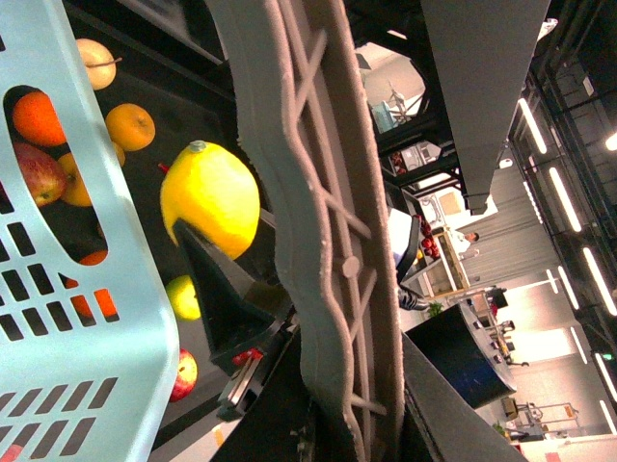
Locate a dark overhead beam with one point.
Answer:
(481, 87)

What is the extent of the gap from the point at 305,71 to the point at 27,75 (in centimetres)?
19.1

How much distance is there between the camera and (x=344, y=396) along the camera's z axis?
64mm

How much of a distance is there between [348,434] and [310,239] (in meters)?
0.035

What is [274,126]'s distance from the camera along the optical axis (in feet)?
0.204

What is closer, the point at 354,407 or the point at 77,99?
the point at 354,407

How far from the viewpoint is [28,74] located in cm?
18.6

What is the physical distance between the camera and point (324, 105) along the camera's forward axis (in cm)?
6.7

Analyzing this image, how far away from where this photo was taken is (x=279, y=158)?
0.064m

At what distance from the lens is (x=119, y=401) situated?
20.5 centimetres

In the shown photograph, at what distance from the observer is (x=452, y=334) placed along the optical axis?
0.212m

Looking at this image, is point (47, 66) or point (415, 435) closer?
point (415, 435)

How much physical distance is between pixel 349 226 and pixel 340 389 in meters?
0.028

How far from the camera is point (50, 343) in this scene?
235 millimetres

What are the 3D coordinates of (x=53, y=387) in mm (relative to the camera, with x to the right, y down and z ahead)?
(-148, 88, 221)

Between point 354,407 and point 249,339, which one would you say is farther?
point 249,339

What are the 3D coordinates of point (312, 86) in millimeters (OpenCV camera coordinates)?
(1, -25, 65)

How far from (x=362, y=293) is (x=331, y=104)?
0.111 feet
